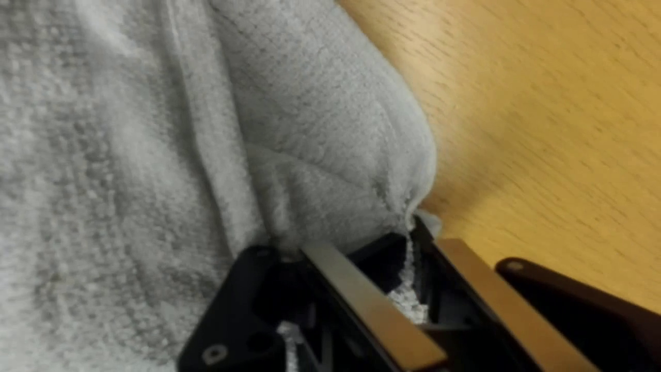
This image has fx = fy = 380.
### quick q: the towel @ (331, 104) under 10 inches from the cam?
yep

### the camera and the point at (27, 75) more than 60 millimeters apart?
yep

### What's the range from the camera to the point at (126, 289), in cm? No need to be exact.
13 centimeters

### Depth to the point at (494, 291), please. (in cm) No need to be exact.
10 centimeters

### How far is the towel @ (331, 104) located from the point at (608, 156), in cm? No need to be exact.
13 centimeters

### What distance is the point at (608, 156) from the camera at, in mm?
175 millimeters

